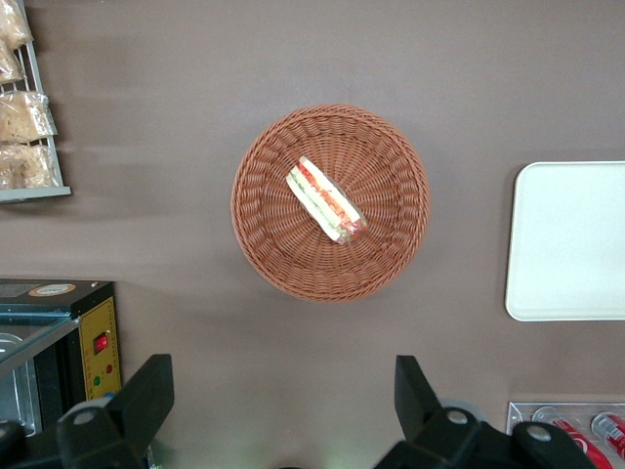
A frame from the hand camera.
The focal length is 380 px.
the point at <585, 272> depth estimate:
629 mm.
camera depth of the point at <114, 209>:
620 mm.
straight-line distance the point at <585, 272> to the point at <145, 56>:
789 mm.
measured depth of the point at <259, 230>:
599 mm.
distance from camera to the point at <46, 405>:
541 mm.
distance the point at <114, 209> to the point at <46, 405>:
304 mm.
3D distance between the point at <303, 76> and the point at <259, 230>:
245 mm.
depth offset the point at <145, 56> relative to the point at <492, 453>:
477 mm.
